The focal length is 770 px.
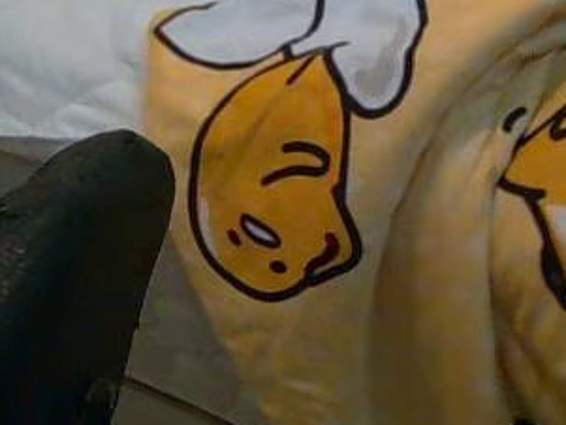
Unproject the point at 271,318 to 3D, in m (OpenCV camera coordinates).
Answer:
(-0.005, 0.056, 0.426)

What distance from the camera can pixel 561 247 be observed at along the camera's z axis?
1.126 ft

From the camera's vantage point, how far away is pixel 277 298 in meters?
0.420

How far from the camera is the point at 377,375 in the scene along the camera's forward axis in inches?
17.15

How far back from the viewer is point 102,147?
97mm

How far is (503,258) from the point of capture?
1.205 ft

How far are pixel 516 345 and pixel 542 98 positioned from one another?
0.408 ft

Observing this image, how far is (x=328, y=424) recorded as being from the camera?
1.469ft

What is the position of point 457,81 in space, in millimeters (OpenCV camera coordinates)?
(86, -64, 371)

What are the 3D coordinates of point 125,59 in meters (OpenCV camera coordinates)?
(-0.108, -0.106, 0.534)

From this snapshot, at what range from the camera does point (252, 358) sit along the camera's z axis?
0.444 meters

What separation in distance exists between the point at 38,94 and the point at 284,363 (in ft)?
0.896

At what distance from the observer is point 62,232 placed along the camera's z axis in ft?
0.247

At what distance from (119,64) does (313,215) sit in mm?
212

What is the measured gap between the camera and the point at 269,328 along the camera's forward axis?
0.428 m

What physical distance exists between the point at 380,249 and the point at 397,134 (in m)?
0.060

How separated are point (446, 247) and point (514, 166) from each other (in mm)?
52

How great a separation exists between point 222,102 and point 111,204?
36.2 cm
